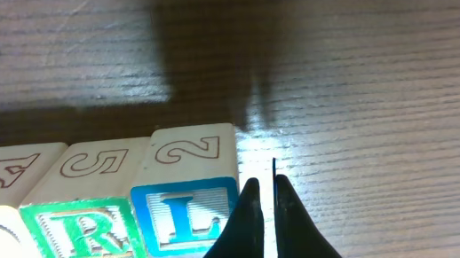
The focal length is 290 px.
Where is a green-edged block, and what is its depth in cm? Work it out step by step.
Position in the image: (81, 228)
Edge pixels: (27, 227), (137, 227)
Apparent size = 137 − 27 = 110 px
Real size ≈ 3.0 cm
Depth = focal length × real size ÷ apparent size = 290 × 3.0 ÷ 110 = 7.9 cm
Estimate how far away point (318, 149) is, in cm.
11.8
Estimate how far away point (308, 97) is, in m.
0.11
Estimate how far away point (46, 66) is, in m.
0.09
